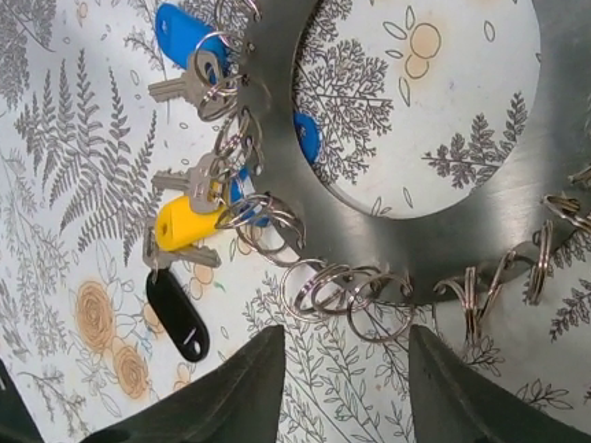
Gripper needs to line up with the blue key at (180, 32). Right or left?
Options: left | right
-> left
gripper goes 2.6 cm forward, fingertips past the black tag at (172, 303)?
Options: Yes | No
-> No
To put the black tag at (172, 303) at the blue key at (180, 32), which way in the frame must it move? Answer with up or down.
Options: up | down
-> up
